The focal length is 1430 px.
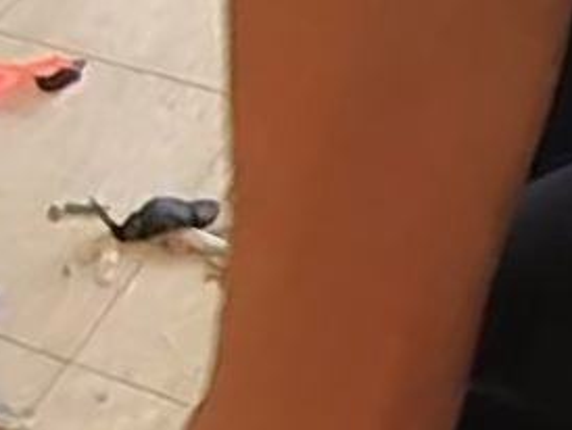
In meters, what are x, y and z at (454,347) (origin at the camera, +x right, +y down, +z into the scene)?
(0.035, 0.027, 0.297)

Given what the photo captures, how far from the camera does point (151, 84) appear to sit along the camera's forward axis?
4.285 feet

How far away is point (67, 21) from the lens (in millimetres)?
1389

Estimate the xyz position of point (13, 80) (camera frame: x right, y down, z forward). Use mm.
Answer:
(-247, -124, 1323)

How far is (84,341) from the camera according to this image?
110.7 cm

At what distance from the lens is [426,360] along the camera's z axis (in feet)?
0.954

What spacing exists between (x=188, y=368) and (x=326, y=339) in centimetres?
80.9

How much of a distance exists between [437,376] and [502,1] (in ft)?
0.257

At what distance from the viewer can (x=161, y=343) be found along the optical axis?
109.9 centimetres

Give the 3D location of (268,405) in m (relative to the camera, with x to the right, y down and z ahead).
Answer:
(-0.003, 0.037, 0.283)

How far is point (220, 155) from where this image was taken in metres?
1.224

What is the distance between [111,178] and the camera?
122.9 cm

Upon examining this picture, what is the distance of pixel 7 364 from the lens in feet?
3.604

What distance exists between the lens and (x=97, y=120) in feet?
4.213

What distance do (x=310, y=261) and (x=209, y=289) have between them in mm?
861

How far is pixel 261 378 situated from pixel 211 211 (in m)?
0.908

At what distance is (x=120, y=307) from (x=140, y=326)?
0.028m
